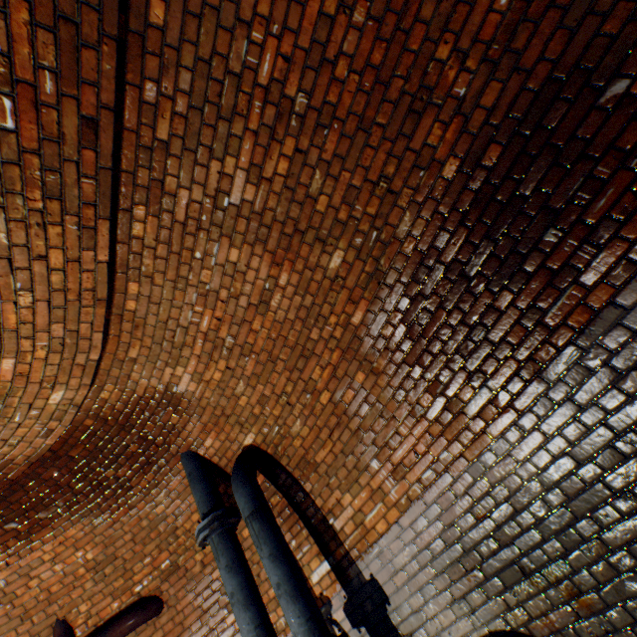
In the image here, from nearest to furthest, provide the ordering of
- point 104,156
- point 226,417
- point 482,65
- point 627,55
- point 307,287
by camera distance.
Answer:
point 627,55
point 482,65
point 104,156
point 307,287
point 226,417

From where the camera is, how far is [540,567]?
2.02m

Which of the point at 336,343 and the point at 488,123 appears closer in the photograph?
the point at 488,123

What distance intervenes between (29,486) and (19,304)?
244 centimetres

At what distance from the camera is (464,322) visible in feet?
7.31

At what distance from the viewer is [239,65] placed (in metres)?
2.06

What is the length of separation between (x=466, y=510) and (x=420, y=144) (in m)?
2.61

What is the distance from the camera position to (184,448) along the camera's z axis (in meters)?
3.80

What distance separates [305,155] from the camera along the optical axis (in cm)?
233

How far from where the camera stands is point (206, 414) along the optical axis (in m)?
3.64

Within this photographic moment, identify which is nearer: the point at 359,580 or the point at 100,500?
the point at 359,580

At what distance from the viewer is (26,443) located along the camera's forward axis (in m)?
3.03

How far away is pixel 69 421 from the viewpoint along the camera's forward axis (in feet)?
10.3

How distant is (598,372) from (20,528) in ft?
18.2

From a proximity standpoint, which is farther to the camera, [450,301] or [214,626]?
[214,626]

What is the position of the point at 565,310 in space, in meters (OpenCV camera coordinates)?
(1.41, -0.05, 1.82)

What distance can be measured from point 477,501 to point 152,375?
3.14 metres

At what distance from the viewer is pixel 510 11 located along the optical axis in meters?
1.74

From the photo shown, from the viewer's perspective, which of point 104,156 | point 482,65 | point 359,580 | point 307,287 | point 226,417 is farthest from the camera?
point 226,417

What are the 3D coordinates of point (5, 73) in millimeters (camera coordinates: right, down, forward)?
(-1593, -1249, 1621)

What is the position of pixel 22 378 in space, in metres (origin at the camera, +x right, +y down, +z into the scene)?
(-2.44, 0.50, 2.62)

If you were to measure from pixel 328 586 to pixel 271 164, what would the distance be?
3968 mm

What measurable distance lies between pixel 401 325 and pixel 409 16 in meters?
1.97
